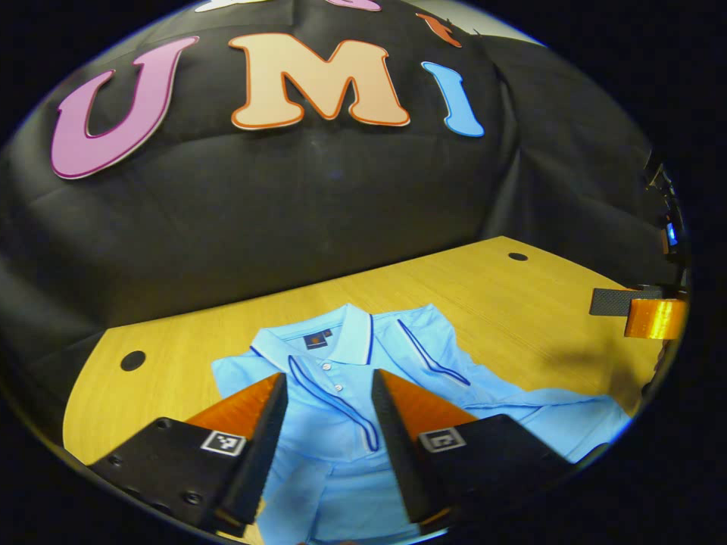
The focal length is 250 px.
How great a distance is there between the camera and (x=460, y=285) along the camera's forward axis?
383 mm

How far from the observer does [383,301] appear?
0.372 metres

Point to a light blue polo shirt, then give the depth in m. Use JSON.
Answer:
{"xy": [335, 446], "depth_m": 0.154}

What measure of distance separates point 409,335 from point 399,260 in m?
0.255

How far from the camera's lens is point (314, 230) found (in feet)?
1.300

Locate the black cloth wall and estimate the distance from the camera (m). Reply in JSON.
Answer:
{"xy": [297, 219], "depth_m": 0.377}

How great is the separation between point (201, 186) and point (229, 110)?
0.149 m

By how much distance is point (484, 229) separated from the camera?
0.569 m

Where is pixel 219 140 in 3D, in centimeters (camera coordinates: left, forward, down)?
(20.5, 26.6, -23.2)

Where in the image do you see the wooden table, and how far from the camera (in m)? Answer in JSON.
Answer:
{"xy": [510, 303], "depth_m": 0.317}

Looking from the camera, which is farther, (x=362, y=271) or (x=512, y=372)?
(x=362, y=271)

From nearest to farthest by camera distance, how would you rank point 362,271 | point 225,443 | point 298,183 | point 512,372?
point 225,443
point 512,372
point 298,183
point 362,271

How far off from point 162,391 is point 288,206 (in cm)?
35.9

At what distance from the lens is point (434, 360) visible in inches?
9.09

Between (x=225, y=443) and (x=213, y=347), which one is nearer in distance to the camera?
(x=225, y=443)

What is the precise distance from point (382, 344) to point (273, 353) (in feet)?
0.439

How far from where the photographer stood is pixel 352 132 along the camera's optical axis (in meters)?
0.345

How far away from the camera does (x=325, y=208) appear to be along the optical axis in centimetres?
38.7

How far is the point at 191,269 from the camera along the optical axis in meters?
0.331

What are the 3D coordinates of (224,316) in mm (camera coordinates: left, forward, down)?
(227, 345, 83)
